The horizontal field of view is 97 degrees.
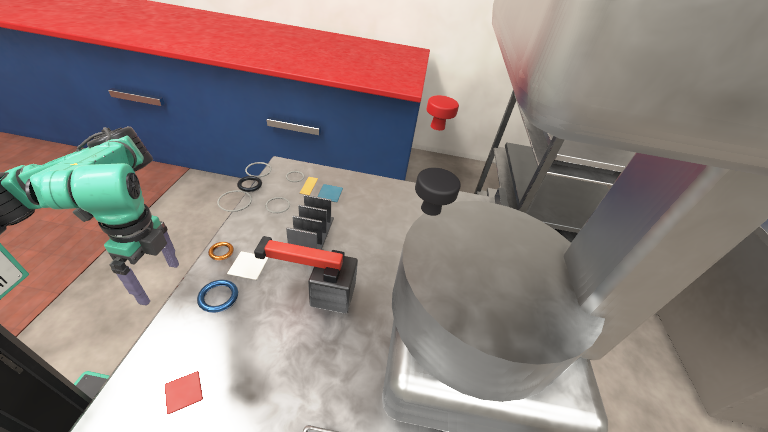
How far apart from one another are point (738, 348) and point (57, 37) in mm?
4138

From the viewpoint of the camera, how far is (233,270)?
3.292ft

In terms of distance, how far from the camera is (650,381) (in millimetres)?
1873

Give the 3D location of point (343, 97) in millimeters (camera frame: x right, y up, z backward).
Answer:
(-253, 739, -2143)

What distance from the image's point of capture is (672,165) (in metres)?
0.479

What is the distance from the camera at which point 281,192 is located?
1293 millimetres

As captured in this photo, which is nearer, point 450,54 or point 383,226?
point 383,226

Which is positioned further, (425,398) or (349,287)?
(349,287)

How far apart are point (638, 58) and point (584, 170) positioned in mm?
1429

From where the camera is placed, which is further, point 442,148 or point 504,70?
point 442,148

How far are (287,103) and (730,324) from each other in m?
2.747

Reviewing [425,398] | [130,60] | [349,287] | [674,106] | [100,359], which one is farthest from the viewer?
[130,60]

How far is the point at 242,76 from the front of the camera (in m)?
2.154

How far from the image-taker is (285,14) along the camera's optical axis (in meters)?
2.760

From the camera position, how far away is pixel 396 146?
2.314 m

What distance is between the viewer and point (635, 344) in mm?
2033

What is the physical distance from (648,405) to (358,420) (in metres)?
1.824

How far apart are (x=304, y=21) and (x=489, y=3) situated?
56.51 inches

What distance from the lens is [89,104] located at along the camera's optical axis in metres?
2.473

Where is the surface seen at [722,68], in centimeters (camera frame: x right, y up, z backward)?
(23.6, 10.3, -24.0)

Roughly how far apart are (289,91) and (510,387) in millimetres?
2077

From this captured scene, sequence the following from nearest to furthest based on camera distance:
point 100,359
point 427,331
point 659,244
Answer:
point 659,244 < point 427,331 < point 100,359

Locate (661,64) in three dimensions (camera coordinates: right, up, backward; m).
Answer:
(0.197, 0.108, -0.244)
